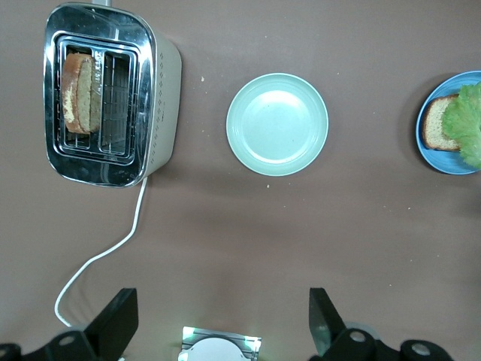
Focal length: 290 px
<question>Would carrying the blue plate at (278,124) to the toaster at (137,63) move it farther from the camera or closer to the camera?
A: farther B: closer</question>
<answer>B: closer</answer>
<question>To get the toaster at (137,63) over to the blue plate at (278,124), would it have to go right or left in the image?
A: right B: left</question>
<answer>A: right</answer>
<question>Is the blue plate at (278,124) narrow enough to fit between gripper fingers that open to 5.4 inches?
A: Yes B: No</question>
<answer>B: No</answer>
